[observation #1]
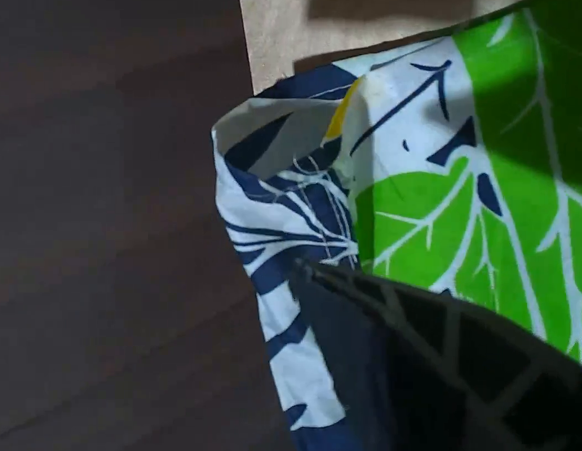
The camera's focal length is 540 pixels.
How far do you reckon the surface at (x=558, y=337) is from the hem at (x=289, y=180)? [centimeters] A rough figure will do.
About 9 centimetres.
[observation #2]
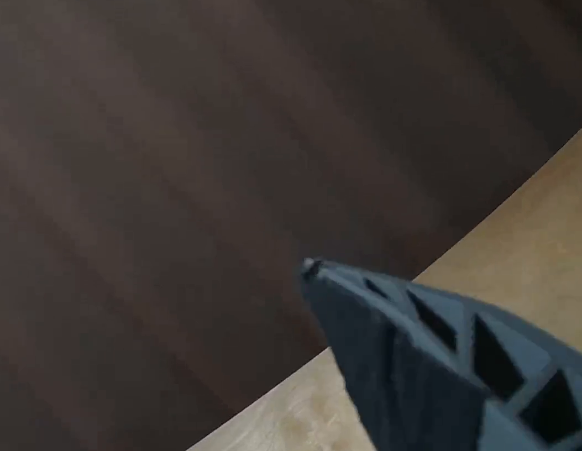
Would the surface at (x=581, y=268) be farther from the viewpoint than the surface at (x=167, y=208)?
No.
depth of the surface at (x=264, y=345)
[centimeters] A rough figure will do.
About 106 centimetres.
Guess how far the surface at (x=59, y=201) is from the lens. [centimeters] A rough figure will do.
About 91 centimetres.
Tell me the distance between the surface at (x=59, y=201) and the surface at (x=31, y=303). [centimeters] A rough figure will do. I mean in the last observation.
About 21 centimetres.
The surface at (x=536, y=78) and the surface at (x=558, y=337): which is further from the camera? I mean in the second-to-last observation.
The surface at (x=558, y=337).
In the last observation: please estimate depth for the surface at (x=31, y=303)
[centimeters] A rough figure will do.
About 96 centimetres.
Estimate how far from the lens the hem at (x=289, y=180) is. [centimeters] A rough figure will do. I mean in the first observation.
About 19 centimetres.
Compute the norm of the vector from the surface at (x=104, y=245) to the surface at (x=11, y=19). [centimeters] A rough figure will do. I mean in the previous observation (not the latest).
About 36 centimetres.
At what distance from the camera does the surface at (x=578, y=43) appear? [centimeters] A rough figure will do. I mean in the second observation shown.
About 95 centimetres.
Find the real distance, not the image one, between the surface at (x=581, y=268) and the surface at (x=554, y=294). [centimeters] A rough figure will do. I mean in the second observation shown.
About 2 centimetres.
